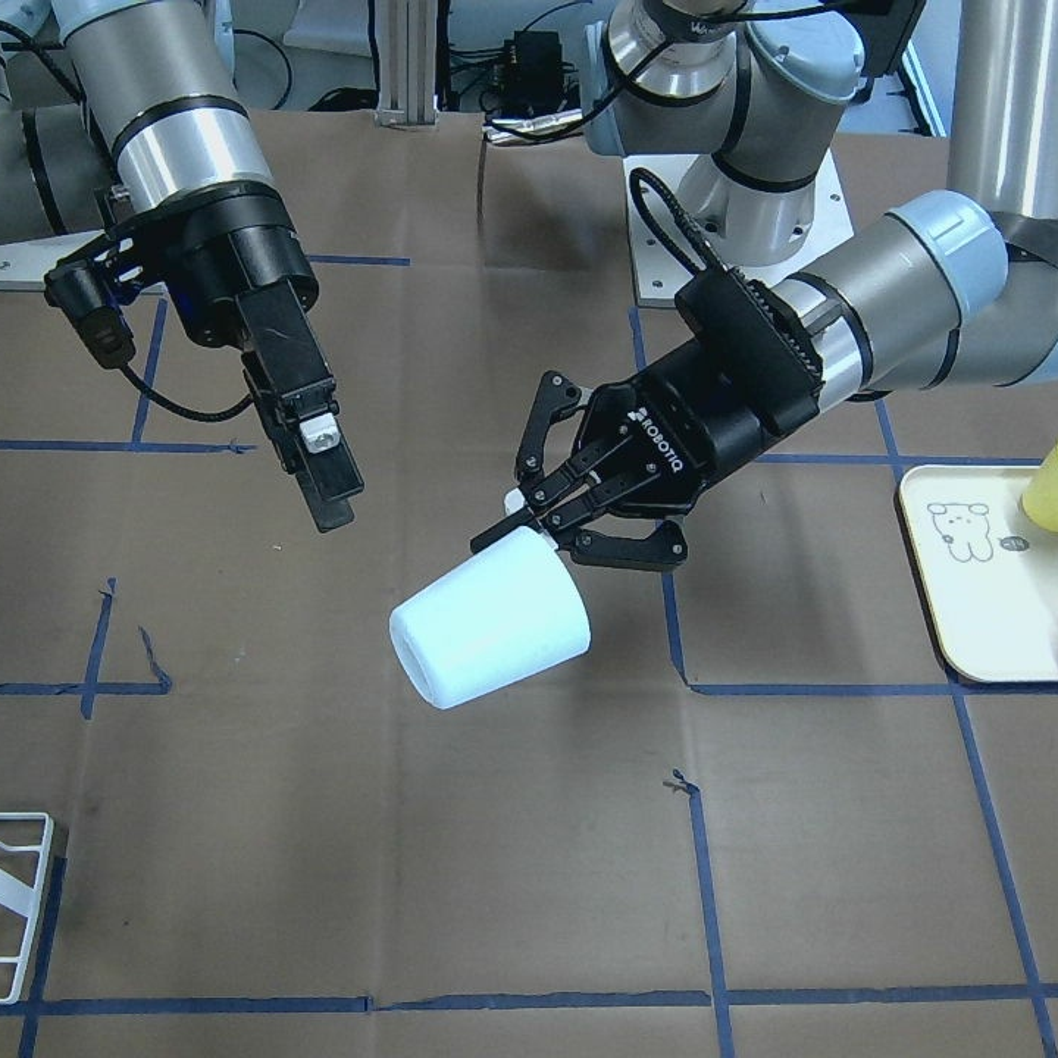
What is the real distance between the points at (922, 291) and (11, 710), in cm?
72.8
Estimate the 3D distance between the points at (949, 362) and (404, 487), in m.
0.478
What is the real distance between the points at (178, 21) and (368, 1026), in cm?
64.8
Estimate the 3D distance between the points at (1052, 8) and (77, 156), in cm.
58.5
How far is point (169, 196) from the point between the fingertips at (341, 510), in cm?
18.1
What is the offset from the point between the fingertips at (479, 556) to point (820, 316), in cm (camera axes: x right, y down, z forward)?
17.5, -12.3, -2.2
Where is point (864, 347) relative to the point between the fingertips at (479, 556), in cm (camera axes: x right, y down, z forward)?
20.5, -11.1, -0.1
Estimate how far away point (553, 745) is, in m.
0.835
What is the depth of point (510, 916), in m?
0.768
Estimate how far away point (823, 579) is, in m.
0.926
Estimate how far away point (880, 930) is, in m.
0.774
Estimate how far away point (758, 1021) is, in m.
0.741
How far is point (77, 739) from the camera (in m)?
0.818
